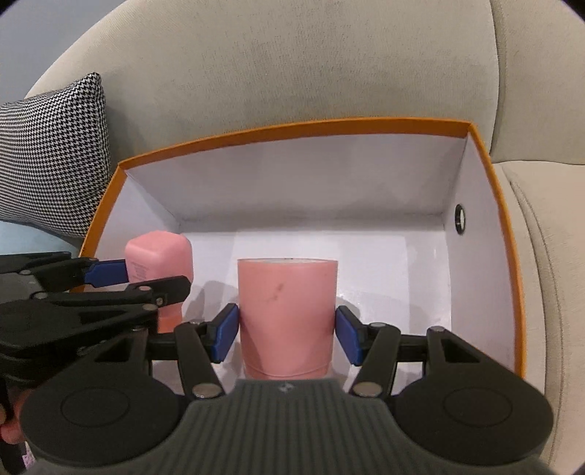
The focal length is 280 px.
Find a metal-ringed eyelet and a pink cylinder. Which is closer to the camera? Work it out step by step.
Metal-ringed eyelet: pixel (460, 218), depth ~ 17.7 cm
Pink cylinder: pixel (287, 314), depth ~ 11.3 cm
Compare the depths: 11.3 < 17.7
Closer: pink cylinder
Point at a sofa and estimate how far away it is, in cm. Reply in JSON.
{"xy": [293, 66], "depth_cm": 22.7}
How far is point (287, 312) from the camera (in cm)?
11.3
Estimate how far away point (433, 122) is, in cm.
14.1
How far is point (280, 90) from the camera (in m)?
0.25
